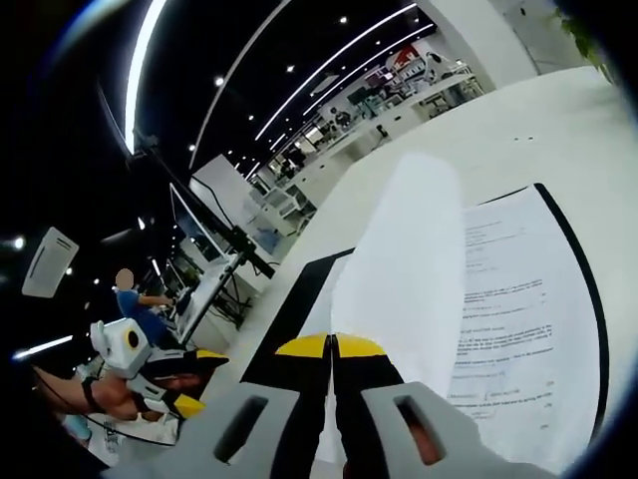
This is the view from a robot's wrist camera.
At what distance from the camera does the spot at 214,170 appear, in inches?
163 in.
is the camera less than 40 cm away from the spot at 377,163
No.
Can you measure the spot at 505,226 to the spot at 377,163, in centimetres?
65 cm.
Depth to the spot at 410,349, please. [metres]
0.15 m.
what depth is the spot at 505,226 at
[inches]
7 in.
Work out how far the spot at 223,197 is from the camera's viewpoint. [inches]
160 in.
